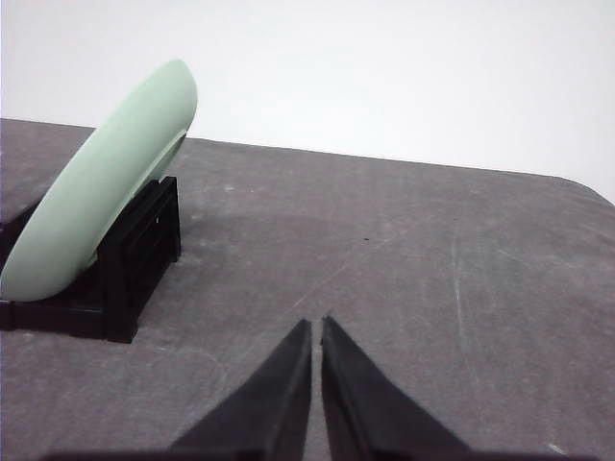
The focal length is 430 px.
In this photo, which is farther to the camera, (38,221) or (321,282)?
(321,282)

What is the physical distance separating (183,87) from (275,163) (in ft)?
1.23

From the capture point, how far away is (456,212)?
55.0 cm

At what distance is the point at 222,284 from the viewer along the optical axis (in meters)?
0.37

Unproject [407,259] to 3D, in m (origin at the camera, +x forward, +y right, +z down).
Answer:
(0.435, 0.092, 0.031)

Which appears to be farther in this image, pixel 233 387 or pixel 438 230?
pixel 438 230

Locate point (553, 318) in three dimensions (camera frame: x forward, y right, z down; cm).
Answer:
(37.3, 20.3, 7.6)

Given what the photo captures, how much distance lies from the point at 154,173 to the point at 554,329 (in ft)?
1.10

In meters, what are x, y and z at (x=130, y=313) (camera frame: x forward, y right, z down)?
(0.296, -0.126, 0.057)

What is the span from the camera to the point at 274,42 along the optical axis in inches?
25.55

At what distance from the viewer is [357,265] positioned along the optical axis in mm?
416

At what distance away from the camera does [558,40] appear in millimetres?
633

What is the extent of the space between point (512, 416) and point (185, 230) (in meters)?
0.33

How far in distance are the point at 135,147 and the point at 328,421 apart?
189 millimetres

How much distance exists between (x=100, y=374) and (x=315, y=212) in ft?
0.96

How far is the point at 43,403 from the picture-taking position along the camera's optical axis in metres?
0.25

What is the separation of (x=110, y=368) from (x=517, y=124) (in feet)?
2.16

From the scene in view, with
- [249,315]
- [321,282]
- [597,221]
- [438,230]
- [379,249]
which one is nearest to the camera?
[249,315]

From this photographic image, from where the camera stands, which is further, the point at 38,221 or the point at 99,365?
the point at 99,365

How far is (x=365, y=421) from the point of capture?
0.07 meters

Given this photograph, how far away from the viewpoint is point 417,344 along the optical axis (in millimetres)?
327

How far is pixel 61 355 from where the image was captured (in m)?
0.28

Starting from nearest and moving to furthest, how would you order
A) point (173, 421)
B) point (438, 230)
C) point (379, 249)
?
point (173, 421)
point (379, 249)
point (438, 230)
